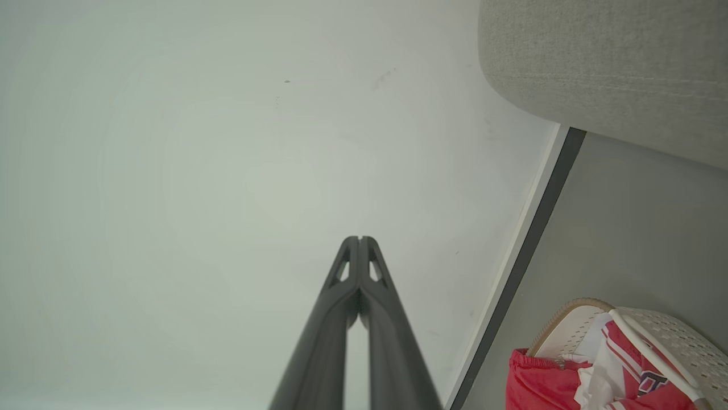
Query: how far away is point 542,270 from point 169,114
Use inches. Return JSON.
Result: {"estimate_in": 34.4}
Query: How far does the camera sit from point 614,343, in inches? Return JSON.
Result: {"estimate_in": 14.8}
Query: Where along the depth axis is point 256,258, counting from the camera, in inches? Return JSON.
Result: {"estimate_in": 25.4}
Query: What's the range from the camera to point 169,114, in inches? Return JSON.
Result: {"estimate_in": 19.5}
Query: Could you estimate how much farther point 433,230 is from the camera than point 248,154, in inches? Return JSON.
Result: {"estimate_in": 3.8}
